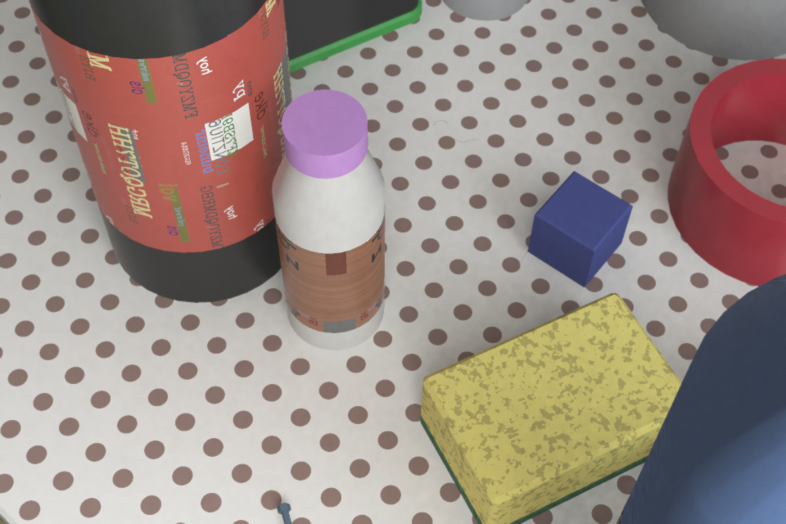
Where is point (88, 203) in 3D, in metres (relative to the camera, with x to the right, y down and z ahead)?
(-0.141, -0.027, 0.550)

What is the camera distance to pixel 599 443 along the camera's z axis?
445mm

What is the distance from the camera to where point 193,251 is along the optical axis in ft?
1.60

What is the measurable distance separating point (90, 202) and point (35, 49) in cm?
10.4

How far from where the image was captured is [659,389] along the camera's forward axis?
1.503 ft

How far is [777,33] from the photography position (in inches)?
23.20

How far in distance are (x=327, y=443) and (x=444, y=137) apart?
0.553ft

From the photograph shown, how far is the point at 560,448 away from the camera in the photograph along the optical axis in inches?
17.49

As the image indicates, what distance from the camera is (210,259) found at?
49.5 centimetres

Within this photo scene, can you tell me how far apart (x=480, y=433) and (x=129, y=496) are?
0.14m

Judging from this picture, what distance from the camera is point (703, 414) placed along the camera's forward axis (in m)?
0.23

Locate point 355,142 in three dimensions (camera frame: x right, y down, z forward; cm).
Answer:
(-1.3, -4.1, 41.1)

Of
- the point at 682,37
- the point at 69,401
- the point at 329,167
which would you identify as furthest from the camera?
the point at 682,37

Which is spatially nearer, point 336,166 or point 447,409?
point 336,166

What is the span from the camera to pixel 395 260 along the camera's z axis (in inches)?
21.05

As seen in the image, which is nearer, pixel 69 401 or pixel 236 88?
pixel 236 88

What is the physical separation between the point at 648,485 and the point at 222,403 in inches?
10.34
